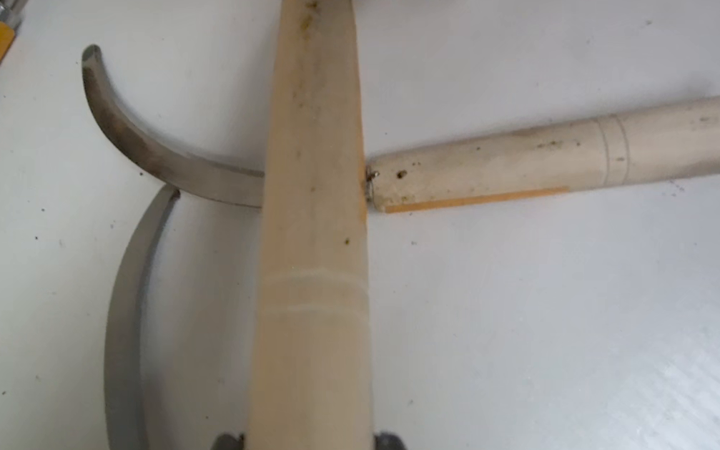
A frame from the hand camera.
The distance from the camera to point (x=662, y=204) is 181 millimeters.
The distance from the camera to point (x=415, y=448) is 173 millimeters.
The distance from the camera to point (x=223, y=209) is 200 millimeters.
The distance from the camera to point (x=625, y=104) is 189 millimeters.
